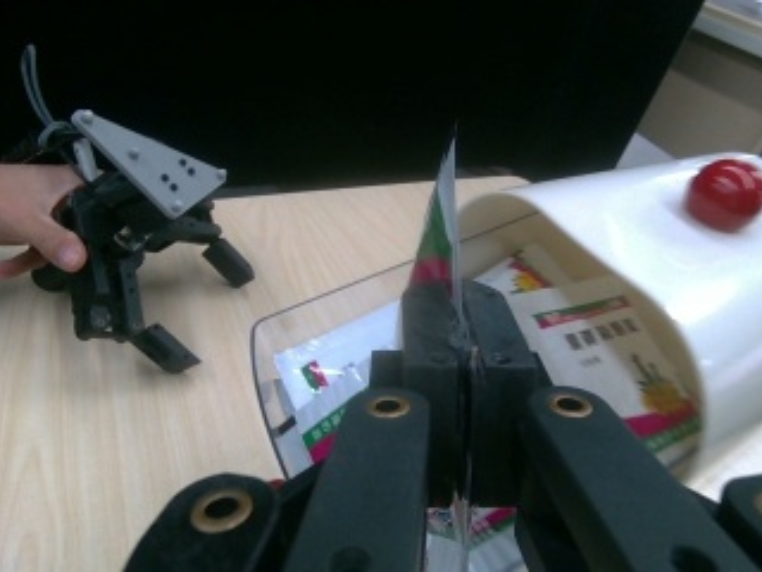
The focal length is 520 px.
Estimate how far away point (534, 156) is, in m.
1.250
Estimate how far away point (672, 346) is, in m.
0.216
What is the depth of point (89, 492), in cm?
28.0
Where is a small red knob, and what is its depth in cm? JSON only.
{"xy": [727, 189], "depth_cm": 17.9}
